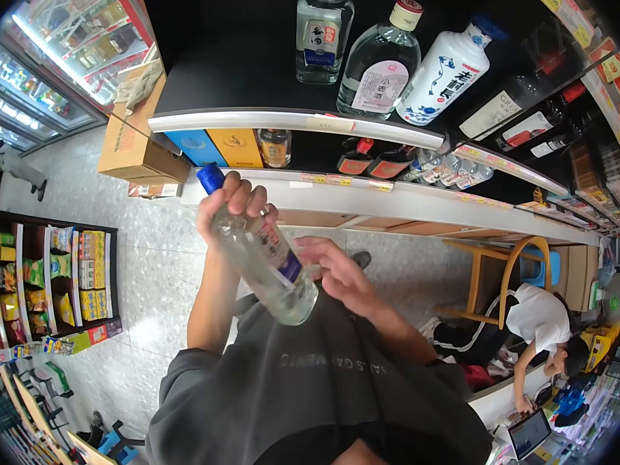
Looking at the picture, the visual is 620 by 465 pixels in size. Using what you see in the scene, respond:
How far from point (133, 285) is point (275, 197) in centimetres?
141.0

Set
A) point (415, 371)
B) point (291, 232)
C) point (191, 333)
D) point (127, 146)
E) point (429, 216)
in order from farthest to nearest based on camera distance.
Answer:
1. point (291, 232)
2. point (429, 216)
3. point (127, 146)
4. point (191, 333)
5. point (415, 371)

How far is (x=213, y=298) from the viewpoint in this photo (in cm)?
33.6

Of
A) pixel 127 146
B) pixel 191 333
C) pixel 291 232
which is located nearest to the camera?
pixel 191 333

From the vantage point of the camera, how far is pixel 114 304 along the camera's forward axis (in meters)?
1.221

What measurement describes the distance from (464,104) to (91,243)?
1872 millimetres

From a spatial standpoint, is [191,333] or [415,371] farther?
[191,333]

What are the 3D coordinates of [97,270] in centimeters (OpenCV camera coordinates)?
(-139.3, 24.6, 108.0)

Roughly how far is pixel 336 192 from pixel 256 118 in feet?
1.242

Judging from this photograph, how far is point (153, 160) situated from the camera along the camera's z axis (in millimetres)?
454

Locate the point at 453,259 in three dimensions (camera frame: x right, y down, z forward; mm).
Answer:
(1052, 199, 1513)

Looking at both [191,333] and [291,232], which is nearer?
[191,333]

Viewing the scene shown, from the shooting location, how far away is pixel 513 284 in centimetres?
87.1

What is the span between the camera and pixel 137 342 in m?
1.272

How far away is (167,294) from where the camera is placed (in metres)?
1.339

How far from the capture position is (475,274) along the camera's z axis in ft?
3.686

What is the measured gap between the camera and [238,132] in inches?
17.43

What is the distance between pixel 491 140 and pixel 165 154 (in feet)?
2.404

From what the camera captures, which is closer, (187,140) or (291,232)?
(187,140)

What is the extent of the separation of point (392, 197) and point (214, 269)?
56.4 cm

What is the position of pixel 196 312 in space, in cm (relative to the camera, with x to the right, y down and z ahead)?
(-18.9, 13.4, 35.0)

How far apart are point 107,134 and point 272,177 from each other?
1.666 feet

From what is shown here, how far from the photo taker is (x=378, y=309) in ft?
1.022
